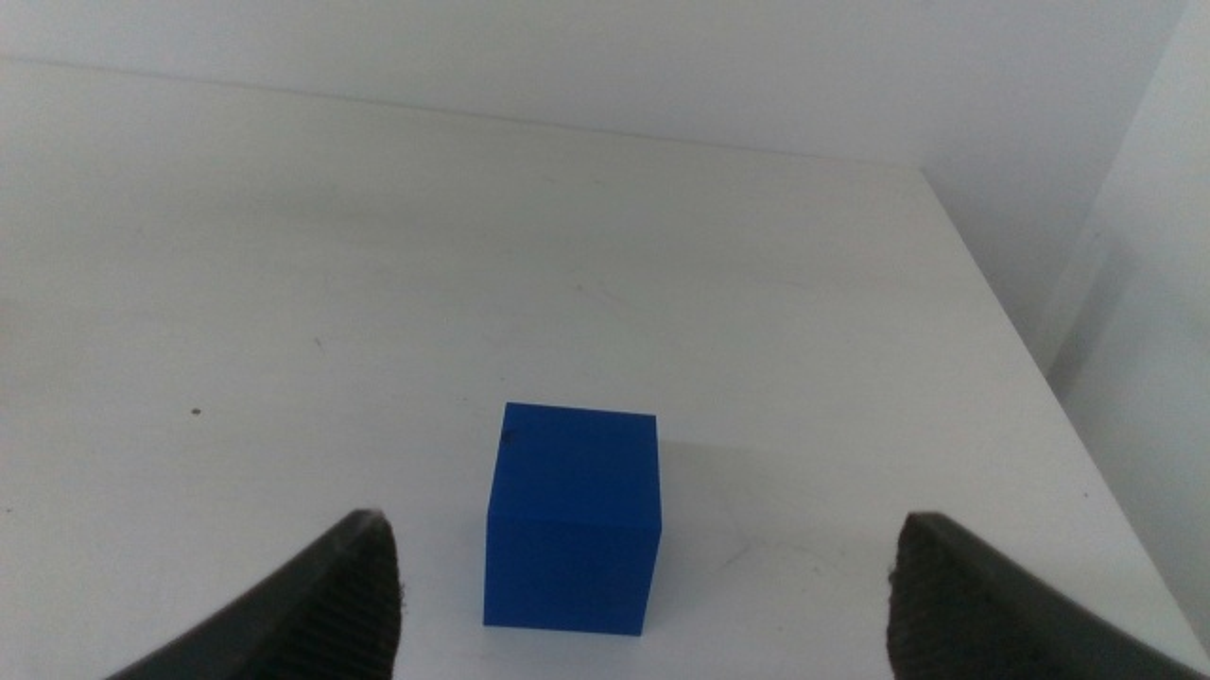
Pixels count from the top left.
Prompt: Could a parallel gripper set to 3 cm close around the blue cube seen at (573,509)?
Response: no

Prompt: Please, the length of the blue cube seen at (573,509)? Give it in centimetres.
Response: 6.8

